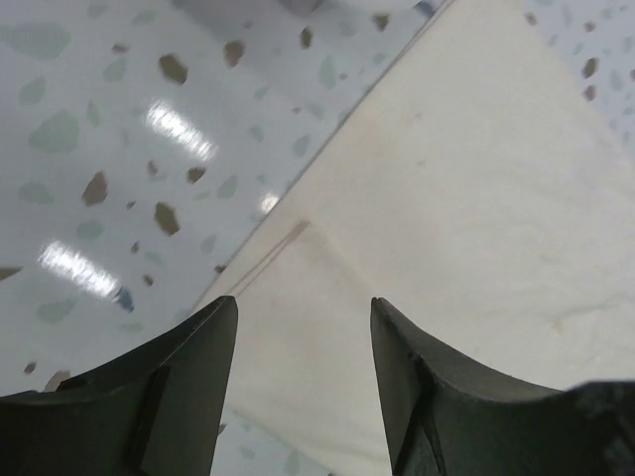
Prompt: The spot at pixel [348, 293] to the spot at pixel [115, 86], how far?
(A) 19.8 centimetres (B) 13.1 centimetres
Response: A

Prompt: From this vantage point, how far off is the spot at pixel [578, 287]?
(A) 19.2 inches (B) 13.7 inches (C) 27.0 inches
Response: B

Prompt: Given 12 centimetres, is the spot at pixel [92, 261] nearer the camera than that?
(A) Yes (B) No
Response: B

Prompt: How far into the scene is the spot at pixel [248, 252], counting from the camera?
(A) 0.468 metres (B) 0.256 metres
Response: B

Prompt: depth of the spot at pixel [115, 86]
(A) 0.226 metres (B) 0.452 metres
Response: A

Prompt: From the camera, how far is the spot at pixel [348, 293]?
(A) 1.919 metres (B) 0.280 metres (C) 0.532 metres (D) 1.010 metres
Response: B

